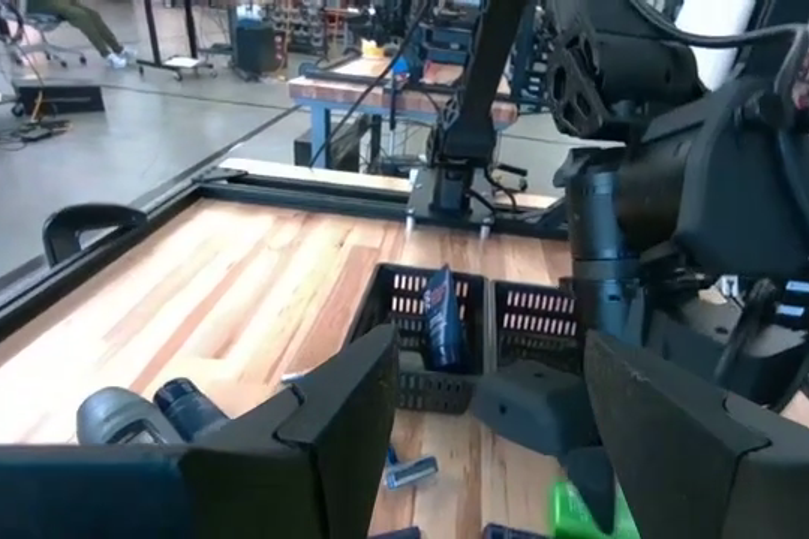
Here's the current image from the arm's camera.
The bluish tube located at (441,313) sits 33 cm from the gripper's fingertips.
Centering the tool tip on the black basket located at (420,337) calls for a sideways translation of 4 cm left.
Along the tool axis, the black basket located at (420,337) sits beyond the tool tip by 32 cm.
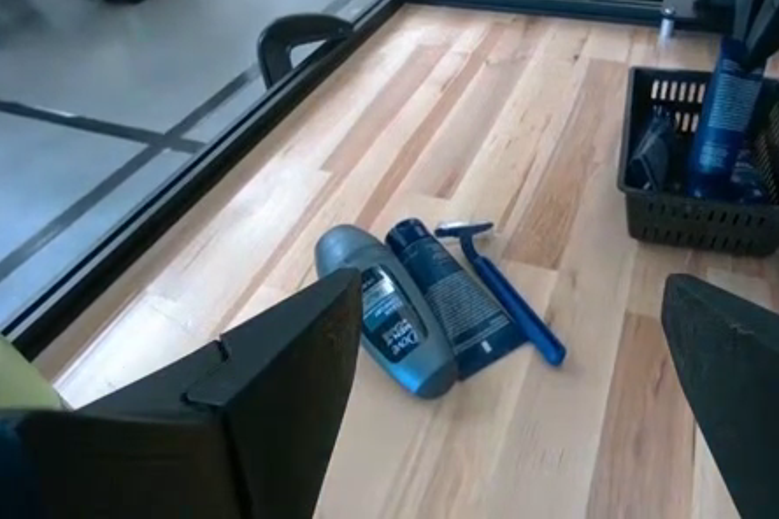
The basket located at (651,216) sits 26 cm from the gripper's fingertips.
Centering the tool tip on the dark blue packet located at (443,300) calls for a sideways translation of 2 cm left.
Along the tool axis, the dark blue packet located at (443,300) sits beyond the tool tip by 19 cm.
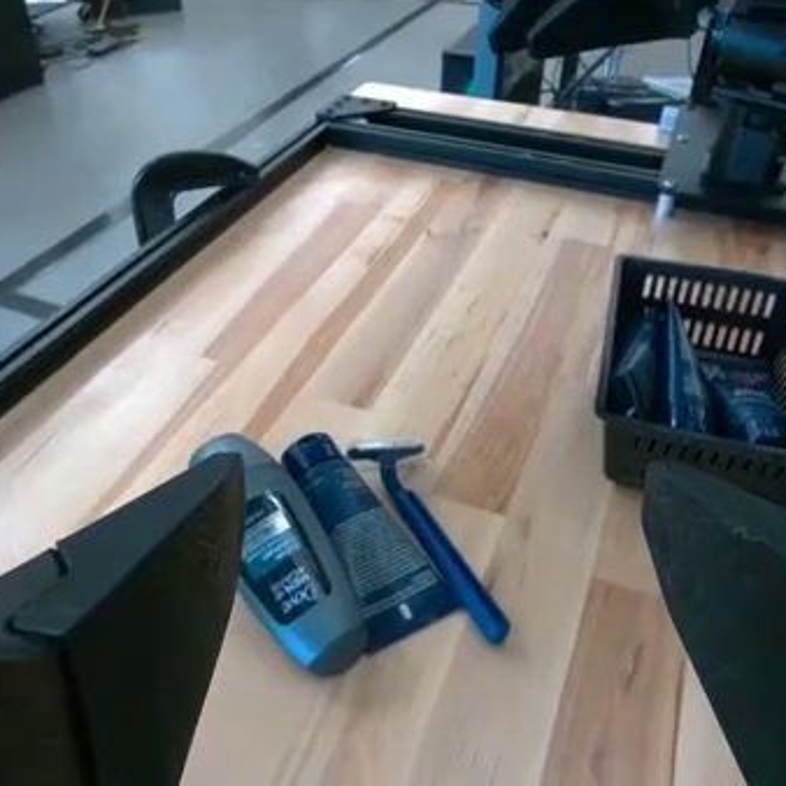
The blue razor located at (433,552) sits 23 cm from the gripper's fingertips.
